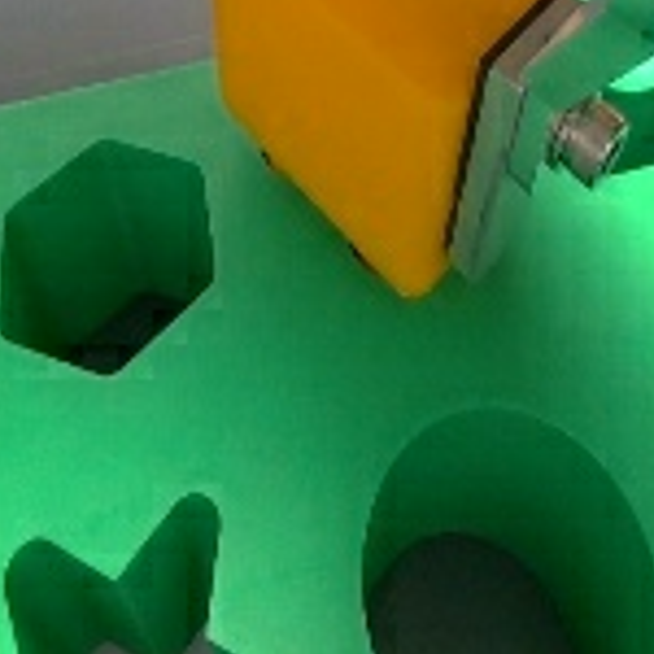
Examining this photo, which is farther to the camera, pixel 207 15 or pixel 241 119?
pixel 207 15

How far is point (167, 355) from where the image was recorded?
14.5 cm

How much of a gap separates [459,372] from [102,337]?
4.40 inches

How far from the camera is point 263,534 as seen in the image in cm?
12.9

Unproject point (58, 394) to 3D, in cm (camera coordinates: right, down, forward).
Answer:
(-5.6, 1.0, 14.1)

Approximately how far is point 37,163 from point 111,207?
2.2 centimetres

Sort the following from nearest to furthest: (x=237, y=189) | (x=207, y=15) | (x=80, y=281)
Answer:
(x=237, y=189) → (x=80, y=281) → (x=207, y=15)

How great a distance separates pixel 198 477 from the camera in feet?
0.44

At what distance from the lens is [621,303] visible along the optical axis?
0.492ft

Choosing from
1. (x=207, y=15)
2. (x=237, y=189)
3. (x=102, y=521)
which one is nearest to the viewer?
(x=102, y=521)

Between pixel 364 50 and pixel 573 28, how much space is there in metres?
0.04

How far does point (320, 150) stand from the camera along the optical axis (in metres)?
0.18

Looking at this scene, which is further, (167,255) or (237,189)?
(167,255)

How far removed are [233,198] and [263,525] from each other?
62 mm

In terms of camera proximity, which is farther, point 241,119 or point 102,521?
point 241,119

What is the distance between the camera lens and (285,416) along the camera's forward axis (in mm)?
139

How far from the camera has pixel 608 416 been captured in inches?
5.45

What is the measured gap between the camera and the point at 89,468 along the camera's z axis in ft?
0.44

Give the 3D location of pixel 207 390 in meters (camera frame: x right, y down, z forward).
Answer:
(-0.025, 0.010, 0.142)

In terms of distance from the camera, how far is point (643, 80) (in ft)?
0.60

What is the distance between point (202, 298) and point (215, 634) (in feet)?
0.17

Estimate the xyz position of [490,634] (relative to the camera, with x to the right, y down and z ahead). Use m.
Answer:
(0.038, 0.054, 0.166)

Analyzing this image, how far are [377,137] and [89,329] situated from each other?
0.10 metres
